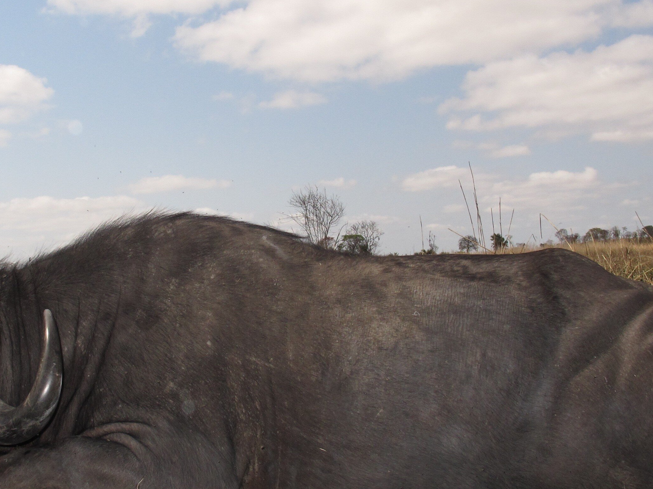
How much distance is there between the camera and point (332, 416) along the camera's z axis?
382cm

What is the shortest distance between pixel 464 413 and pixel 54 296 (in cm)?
229

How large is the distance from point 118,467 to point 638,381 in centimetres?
267

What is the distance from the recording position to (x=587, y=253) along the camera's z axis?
10.9 metres

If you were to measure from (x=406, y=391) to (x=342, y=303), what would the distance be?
55cm

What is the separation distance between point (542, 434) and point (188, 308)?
1924 millimetres

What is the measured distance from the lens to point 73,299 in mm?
3994

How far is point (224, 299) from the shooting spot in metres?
3.96

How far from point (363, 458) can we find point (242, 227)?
148 centimetres

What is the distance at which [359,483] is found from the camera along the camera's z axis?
3804mm

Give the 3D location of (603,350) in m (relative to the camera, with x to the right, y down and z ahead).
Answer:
(1.41, 0.55, 4.03)

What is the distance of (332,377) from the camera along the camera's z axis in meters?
3.84

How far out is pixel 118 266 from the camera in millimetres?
4052

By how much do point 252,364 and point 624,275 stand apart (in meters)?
6.90

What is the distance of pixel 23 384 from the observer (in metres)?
3.93

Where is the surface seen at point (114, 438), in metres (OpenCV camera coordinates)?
(-1.09, 1.00, 3.70)

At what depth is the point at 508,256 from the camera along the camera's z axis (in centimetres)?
445

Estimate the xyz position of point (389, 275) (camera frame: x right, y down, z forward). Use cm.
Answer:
(33, 17, 413)
